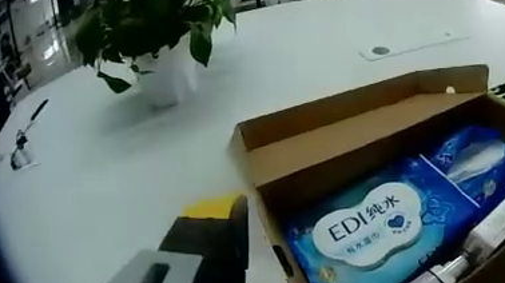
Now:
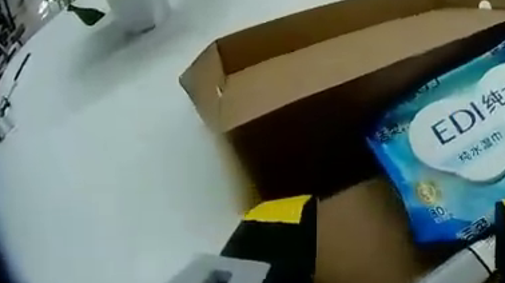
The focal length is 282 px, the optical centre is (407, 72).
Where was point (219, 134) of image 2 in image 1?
[252, 189]
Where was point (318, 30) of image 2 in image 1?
[319, 117]
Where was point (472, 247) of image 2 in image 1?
[432, 268]
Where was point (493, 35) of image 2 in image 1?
[448, 116]
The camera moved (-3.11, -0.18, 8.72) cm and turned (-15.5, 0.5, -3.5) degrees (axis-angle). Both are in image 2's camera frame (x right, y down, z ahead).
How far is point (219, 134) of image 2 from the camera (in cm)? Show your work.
Match in image 1: (252, 189)
Lens distortion: too large to triangulate
Depth by eye ≈ 13.0 cm
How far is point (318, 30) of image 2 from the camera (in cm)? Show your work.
Match in image 1: (319, 117)
Lens distortion: small
Without the rotation = (319, 117) rotated by (15.5, -0.5, 3.5) degrees = (316, 35)
Shift in y = 35 - 30 = 5 px, too small to triangulate
Depth by eye ≈ 29.6 cm
